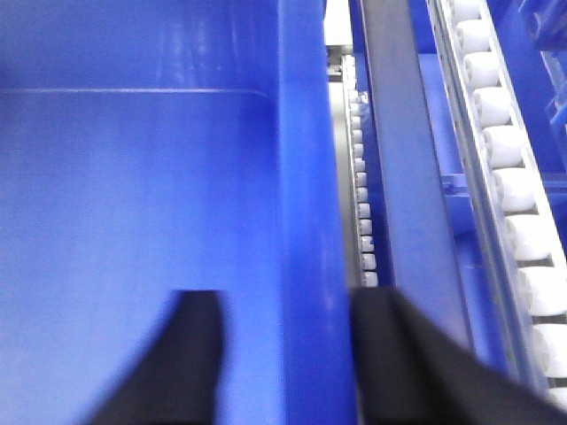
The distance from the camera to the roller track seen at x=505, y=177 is 31.7 cm.
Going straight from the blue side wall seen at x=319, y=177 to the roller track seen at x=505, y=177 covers 21.4 cm.
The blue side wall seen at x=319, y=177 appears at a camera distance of 16.0 cm.
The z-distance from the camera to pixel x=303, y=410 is 11.7 cm.
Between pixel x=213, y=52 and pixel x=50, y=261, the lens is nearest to pixel x=50, y=261.
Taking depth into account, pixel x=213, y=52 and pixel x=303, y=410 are 25.6 cm apart.
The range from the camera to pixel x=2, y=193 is 30.6 cm.
